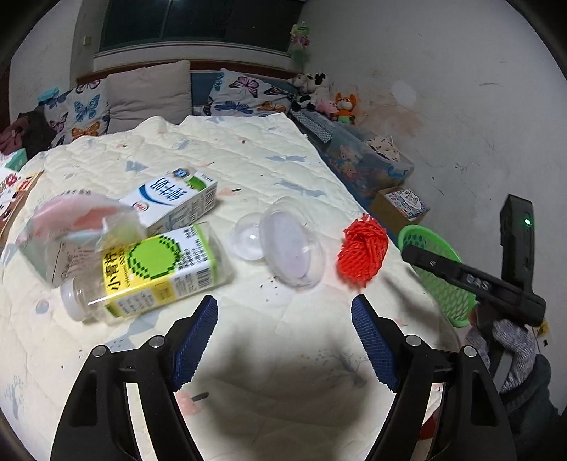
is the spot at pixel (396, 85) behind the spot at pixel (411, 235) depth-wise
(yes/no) Yes
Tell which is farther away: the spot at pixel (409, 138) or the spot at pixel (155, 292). The spot at pixel (409, 138)
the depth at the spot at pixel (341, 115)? Around 1.26 metres
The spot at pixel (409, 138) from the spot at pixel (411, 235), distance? Around 0.83 metres
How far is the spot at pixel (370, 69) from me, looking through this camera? Around 1.02 metres
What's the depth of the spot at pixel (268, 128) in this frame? Around 0.50 metres
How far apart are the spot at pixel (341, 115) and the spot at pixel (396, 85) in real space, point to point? Around 0.45 metres
